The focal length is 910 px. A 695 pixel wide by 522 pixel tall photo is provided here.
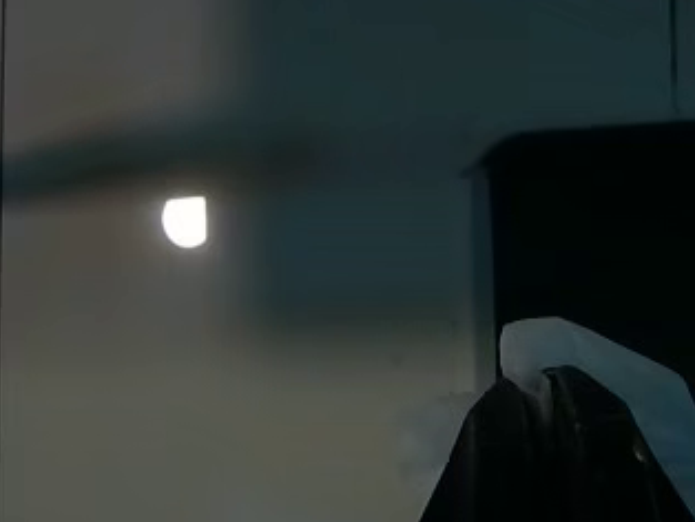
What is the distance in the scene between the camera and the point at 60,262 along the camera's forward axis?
83.2 centimetres

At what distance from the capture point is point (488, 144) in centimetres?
68.2

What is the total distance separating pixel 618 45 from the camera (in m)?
0.65

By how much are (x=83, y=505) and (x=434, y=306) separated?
0.37 meters

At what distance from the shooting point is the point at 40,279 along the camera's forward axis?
2.751 feet

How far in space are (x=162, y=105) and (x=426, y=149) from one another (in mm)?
249

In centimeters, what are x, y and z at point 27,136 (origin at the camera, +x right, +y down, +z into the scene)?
(-28.5, -11.2, 85.2)

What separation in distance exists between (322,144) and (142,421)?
284mm

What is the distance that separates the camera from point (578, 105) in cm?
66.0

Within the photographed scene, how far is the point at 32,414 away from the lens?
0.83 meters

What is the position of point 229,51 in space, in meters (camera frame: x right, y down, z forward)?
(-0.098, -0.177, 0.787)

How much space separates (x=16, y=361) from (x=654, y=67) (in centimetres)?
60.3

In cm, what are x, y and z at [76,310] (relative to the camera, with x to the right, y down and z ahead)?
(-23.6, 4.5, 82.4)

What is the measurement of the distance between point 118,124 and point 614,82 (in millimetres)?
431

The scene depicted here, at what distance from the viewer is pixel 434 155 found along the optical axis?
69.8 centimetres

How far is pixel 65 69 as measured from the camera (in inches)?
33.16

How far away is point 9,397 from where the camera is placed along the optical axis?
0.84 meters

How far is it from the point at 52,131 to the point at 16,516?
1.136ft
